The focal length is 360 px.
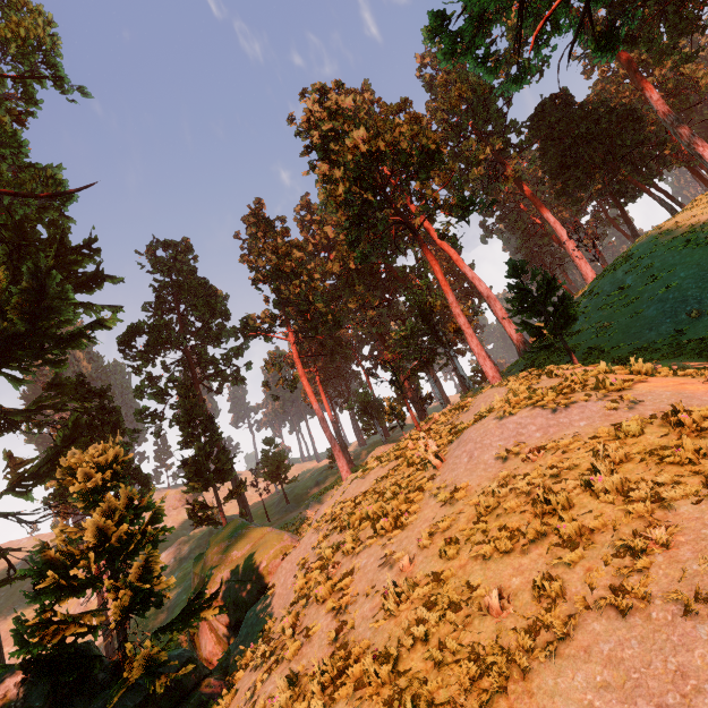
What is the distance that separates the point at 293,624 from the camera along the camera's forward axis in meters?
8.61

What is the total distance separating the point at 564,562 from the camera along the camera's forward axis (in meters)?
5.09

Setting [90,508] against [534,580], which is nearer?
[534,580]

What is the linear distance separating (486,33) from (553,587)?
15.3 metres

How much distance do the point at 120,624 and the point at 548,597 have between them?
35.9 feet

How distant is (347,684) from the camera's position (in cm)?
542

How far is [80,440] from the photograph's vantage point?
3018 cm

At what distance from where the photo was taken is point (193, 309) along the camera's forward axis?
39.9m

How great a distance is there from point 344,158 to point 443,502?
19012mm

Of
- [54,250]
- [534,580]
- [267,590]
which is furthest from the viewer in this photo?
[54,250]

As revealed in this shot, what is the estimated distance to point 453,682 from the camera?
4.54m

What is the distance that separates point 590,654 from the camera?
3.97m

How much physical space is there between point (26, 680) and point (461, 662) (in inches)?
426

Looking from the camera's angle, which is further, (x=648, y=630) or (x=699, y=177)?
(x=699, y=177)

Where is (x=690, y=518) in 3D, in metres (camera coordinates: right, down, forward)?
(4.35, 2.12, 4.74)

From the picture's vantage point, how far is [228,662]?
41.5ft

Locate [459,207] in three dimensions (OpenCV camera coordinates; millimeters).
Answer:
(5631, -7849, 19421)

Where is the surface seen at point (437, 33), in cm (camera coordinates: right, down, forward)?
(256, -982, 1103)

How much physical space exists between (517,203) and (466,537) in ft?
234

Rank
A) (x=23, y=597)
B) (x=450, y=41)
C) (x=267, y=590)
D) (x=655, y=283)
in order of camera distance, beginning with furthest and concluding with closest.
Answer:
(x=23, y=597) → (x=655, y=283) → (x=267, y=590) → (x=450, y=41)

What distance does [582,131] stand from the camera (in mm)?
37264

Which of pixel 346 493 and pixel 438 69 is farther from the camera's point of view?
pixel 438 69

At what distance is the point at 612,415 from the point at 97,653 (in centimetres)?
1488
